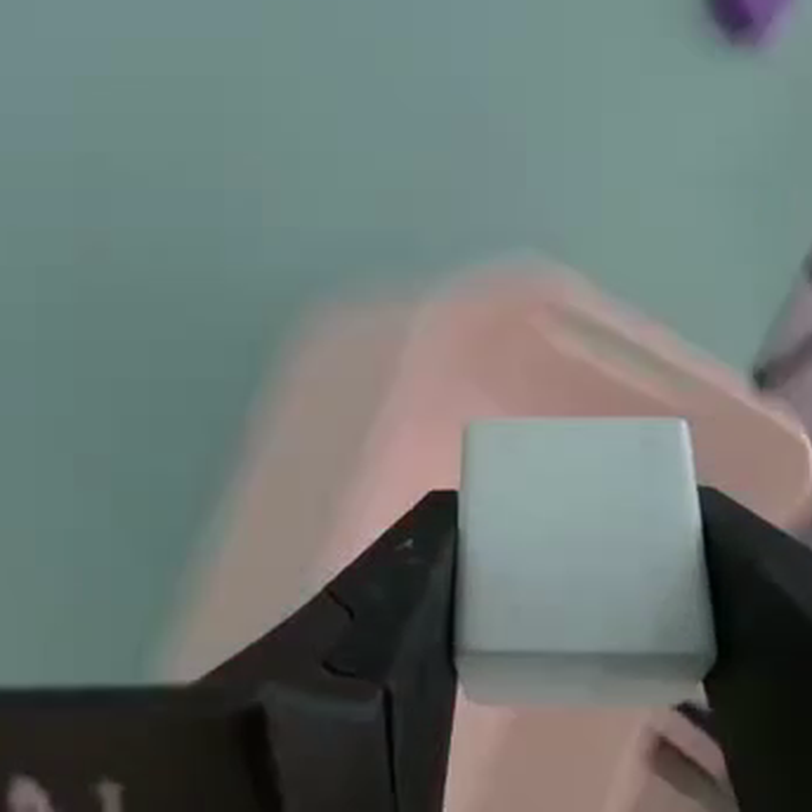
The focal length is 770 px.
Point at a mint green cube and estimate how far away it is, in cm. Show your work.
Position in the image: (581, 529)
Endpoints: (586, 418), (586, 706)
Span in pixels = 706 - 418 = 288 px
Real span ≈ 3.6 cm
Depth = focal length * real span / span in pixels = 770 * 3.6 / 288 = 9.6 cm
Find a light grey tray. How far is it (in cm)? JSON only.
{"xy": [444, 411], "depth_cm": 24.0}
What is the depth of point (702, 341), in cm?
30.8
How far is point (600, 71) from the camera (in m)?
0.252
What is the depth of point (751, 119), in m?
0.296
